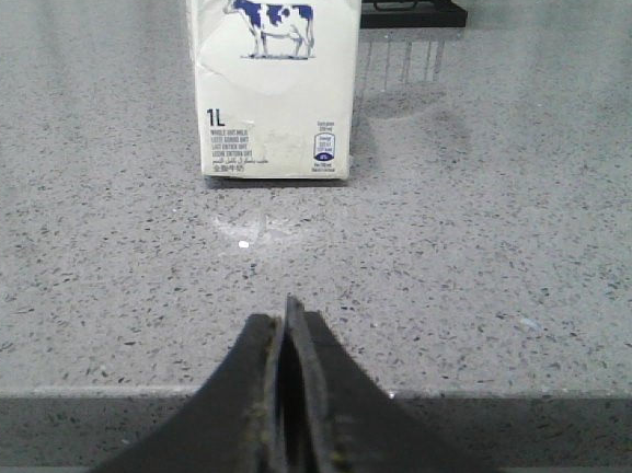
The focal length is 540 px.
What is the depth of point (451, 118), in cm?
35.4
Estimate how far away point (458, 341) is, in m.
0.18
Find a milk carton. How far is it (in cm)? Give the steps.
Pixel: (273, 46)
Endpoints: (195, 82), (353, 82)
Span in pixels = 353 - 195 = 158 px
True span ≈ 7.2 cm
Depth = focal length * true span / span in pixels = 540 * 7.2 / 158 = 24.6 cm
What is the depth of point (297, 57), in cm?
24.1
